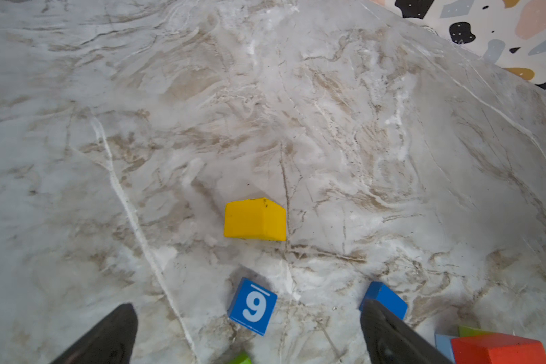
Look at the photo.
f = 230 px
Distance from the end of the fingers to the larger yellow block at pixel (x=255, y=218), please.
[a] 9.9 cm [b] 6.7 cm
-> [a]
